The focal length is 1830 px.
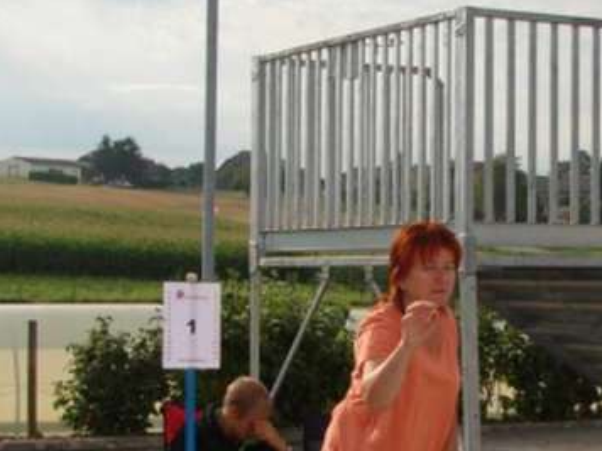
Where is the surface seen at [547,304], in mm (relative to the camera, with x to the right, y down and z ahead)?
(1587, 513, 11768)

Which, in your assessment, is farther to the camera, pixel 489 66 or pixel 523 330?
pixel 523 330

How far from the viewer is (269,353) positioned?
17.4m

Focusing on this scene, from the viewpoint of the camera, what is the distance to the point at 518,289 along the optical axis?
11.6 meters

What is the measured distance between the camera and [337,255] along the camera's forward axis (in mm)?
11581

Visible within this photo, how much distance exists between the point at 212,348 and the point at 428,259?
4.49ft

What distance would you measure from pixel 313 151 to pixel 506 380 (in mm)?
8120

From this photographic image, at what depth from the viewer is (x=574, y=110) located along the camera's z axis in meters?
10.5

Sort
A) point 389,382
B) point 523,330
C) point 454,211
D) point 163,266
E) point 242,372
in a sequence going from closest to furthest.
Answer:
point 389,382, point 454,211, point 523,330, point 242,372, point 163,266

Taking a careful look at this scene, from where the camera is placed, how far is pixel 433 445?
6.34 meters

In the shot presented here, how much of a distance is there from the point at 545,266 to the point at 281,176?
2.30 metres

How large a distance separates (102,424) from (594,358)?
5932 mm

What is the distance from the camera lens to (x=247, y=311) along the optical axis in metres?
17.1

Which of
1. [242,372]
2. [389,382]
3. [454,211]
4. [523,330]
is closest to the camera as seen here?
[389,382]

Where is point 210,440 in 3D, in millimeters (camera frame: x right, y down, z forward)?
(-424, 1007, 8621)

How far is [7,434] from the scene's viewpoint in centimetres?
1692

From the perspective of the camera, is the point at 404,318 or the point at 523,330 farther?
the point at 523,330

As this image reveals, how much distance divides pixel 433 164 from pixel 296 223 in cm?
162

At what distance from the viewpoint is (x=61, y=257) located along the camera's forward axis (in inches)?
2314

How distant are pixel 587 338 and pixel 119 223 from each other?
5591 cm

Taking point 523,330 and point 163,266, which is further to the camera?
point 163,266

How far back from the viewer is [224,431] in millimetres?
8681

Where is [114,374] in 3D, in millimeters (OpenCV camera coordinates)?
(-1710, 1365, 16909)
